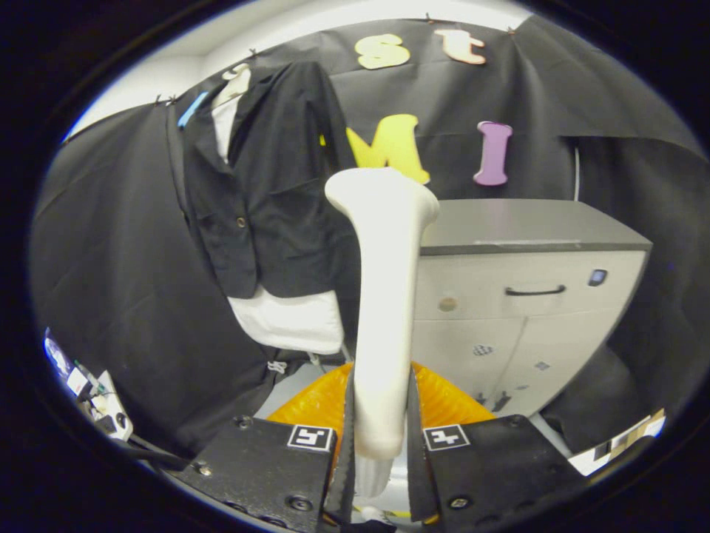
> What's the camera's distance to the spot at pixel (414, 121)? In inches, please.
I'd estimate 23.0 in.
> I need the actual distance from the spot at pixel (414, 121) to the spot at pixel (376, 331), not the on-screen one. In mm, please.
739 mm or so.
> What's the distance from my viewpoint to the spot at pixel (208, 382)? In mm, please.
Roughly 914 mm from the viewpoint.
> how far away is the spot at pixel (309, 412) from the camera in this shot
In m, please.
Roughly 0.081 m from the viewpoint.
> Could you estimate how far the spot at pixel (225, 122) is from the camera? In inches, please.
Roughly 12.5 in from the viewpoint.
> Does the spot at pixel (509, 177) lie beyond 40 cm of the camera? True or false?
True.
